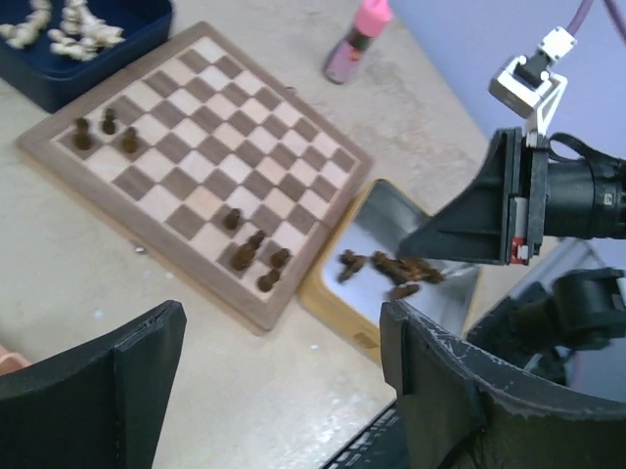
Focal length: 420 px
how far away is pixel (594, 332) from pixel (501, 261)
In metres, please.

About 0.264 m.

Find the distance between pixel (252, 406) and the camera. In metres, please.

About 0.390 m.

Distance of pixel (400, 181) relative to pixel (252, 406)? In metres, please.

About 0.375 m.

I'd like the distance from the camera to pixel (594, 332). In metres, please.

About 0.473 m.

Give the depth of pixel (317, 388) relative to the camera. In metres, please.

About 0.427 m.

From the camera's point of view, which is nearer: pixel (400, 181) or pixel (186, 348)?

Pixel (186, 348).

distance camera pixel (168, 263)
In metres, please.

About 0.391 m.

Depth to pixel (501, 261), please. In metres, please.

About 0.305 m.

